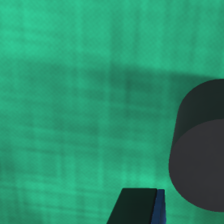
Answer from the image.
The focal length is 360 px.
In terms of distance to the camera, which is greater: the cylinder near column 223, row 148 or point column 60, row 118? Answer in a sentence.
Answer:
Point column 60, row 118 is further away.
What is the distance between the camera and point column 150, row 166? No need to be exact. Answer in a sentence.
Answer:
It's roughly 113mm from the lens.
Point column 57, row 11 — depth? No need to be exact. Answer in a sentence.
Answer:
It's roughly 99mm from the lens.
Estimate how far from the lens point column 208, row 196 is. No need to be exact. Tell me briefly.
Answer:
Approximately 84mm.
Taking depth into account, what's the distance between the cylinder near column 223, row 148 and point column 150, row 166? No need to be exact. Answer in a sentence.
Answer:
The distance is about 39mm.
